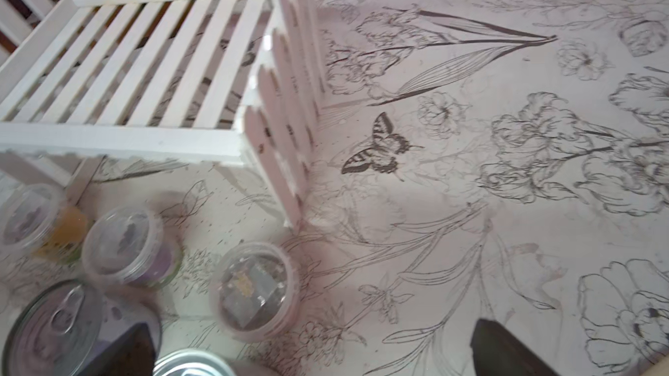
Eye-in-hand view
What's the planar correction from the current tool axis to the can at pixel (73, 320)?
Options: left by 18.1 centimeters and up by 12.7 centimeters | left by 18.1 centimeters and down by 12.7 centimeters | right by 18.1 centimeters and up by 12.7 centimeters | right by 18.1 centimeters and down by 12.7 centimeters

left by 18.1 centimeters and down by 12.7 centimeters

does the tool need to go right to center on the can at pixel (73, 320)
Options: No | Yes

No

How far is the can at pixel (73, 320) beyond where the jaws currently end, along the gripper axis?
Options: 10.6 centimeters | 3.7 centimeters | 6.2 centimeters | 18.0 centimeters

10.6 centimeters

